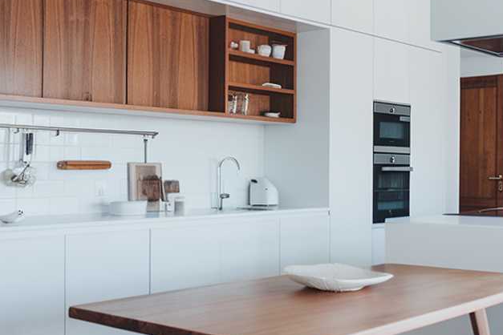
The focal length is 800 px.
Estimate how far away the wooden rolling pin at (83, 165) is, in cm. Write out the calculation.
Opposite edges: (56, 165), (111, 165)
Real size ≈ 30.1 cm
Size in the image = 111 − 56 = 55 px
Depth = focal length × real size ÷ size in the image = 800 × 30.1 ÷ 55 = 437.8 cm
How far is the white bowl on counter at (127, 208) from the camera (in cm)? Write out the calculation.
Opposite edges: (108, 210), (147, 207)
Real size ≈ 20.8 cm
Size in the image = √((147 − 108)² + (210 − 207)²) = 39 px
Depth = focal length × real size ÷ size in the image = 800 × 20.8 ÷ 39 = 426.7 cm
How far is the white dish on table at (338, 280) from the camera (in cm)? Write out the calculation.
Opposite edges: (284, 275), (392, 275)
Real size ≈ 36.7 cm
Size in the image = 392 − 284 = 108 px
Depth = focal length × real size ÷ size in the image = 800 × 36.7 ÷ 108 = 271.9 cm
